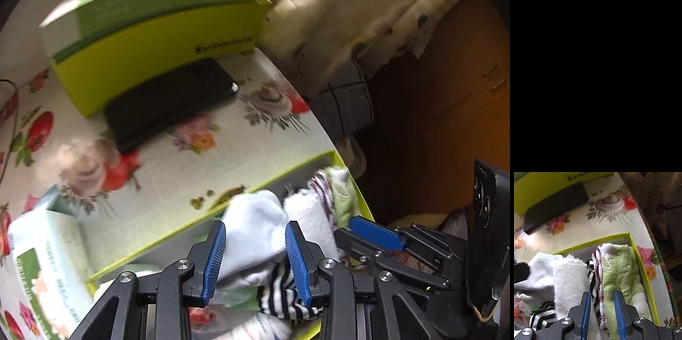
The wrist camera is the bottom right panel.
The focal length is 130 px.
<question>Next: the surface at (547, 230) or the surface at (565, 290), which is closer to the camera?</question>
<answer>The surface at (565, 290).</answer>
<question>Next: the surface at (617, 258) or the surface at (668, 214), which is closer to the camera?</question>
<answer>The surface at (617, 258).</answer>
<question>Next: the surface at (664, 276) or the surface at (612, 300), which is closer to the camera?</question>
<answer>The surface at (612, 300).</answer>
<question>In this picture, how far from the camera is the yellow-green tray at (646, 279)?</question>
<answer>133 mm.</answer>
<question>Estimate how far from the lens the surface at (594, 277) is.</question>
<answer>141 mm.</answer>
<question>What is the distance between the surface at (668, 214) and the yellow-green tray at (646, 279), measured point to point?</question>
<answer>331 mm.</answer>
